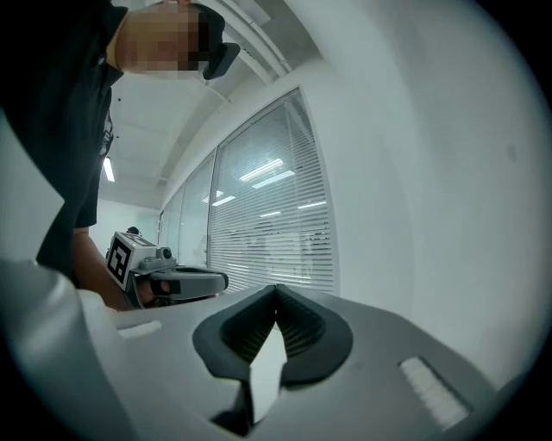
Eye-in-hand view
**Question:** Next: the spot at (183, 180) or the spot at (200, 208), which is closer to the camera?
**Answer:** spot at (200, 208)

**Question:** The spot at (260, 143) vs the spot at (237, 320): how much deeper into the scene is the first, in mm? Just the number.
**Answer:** 870

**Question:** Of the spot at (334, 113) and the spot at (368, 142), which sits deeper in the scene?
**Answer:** spot at (334, 113)

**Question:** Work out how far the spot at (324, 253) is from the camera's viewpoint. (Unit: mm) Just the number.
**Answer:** 559

